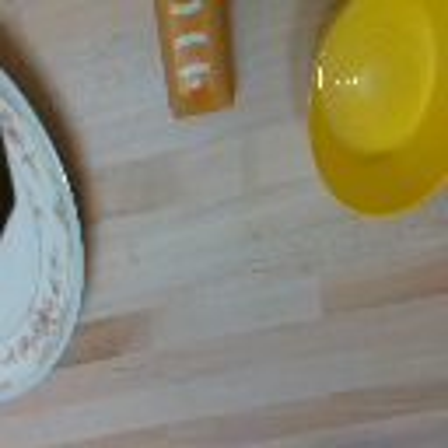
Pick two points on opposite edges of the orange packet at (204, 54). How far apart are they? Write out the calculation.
Actual span: about 4.3 cm
Endpoints: (167, 59), (230, 52)
Span in the image = sqrt((230 - 167)^2 + (59 - 52)^2) = 63 px
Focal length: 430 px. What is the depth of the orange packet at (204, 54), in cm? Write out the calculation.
Distance = focal length * actual span / span in the image = 430 * 4.3 / 63 = 29.3 cm
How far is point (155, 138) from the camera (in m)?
0.335
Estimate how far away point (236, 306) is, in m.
0.378
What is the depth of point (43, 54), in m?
0.318
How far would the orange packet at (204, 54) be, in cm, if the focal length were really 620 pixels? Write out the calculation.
Distance = focal length * actual span / span in the image = 620 * 4.3 / 63 = 42.3 cm
